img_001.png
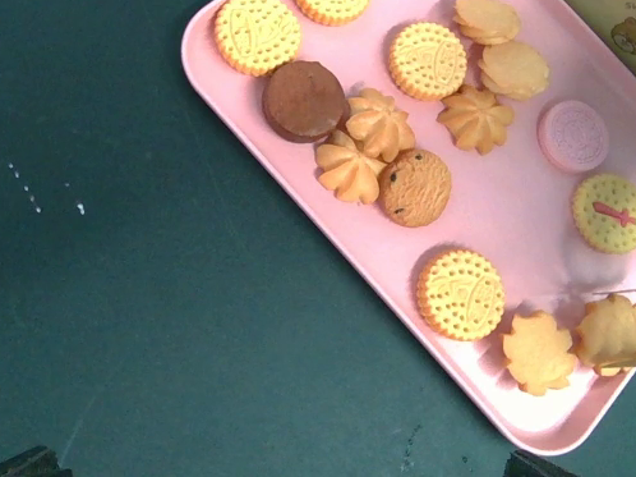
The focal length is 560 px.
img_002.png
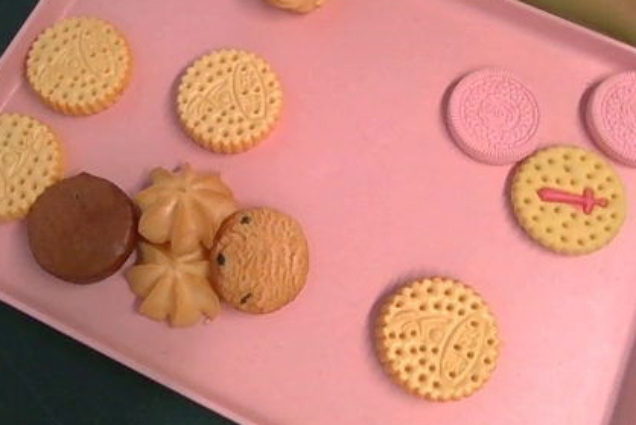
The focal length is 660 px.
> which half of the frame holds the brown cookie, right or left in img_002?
left
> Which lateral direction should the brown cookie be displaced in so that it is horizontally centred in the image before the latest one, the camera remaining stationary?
left
